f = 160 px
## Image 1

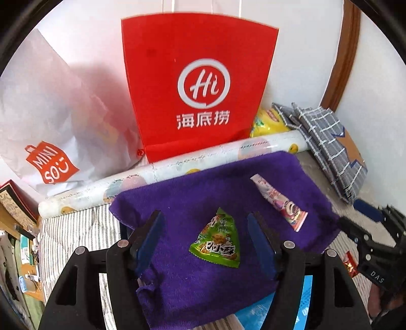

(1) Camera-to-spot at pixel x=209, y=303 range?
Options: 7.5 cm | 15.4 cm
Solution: 15.4 cm
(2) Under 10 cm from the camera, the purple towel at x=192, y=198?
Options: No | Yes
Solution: No
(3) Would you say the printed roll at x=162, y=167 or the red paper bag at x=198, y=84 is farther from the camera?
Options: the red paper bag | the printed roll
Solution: the printed roll
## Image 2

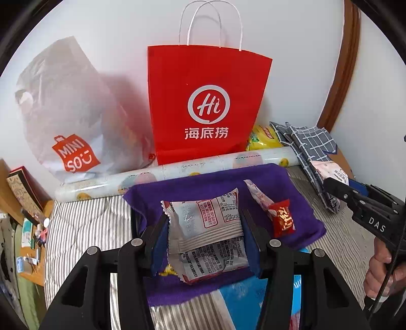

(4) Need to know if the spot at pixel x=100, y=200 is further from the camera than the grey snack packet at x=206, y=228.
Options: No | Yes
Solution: Yes
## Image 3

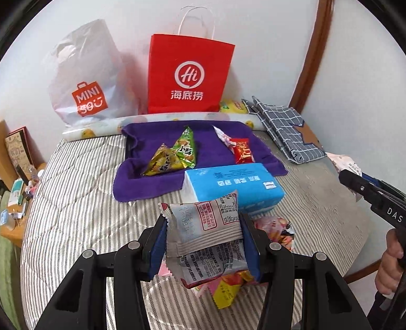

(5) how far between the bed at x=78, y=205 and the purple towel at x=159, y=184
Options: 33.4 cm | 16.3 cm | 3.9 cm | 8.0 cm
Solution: 16.3 cm
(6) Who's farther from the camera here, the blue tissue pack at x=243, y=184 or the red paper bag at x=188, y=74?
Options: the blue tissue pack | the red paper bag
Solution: the red paper bag
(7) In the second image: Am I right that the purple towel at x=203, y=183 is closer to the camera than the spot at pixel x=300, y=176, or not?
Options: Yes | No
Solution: Yes
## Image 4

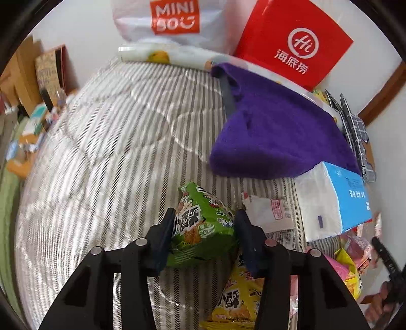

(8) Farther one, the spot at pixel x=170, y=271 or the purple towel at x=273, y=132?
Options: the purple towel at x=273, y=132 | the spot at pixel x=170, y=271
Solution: the purple towel at x=273, y=132
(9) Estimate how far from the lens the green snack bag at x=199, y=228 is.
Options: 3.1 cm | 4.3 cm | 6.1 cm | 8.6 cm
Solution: 8.6 cm
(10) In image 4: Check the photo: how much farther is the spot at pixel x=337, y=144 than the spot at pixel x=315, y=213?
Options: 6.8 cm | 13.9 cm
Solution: 13.9 cm
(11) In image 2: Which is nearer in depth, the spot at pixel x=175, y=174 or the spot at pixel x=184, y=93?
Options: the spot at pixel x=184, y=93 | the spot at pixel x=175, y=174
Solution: the spot at pixel x=184, y=93
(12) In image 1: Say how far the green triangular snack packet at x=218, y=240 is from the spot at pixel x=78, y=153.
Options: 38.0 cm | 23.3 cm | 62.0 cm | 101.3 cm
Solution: 23.3 cm
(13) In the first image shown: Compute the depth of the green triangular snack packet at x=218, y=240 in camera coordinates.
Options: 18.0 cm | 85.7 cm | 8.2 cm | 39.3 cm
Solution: 18.0 cm
